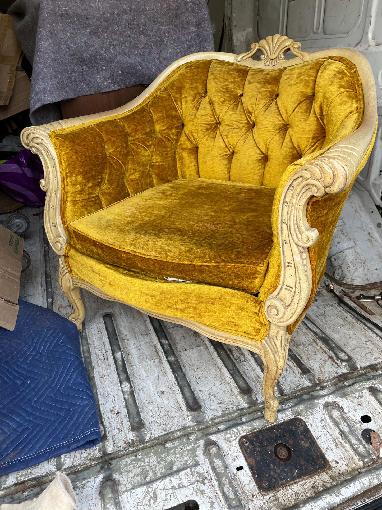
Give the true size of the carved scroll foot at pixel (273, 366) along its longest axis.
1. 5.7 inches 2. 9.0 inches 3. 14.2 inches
2
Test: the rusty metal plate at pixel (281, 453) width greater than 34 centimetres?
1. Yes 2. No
2
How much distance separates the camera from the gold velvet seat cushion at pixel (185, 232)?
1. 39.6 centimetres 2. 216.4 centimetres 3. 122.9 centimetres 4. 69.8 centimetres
3
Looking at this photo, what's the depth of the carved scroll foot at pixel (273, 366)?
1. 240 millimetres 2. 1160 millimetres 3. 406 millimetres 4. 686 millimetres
2
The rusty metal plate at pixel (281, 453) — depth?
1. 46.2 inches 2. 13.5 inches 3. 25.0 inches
1
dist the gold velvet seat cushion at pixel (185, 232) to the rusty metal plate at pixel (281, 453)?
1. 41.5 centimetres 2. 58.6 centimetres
2
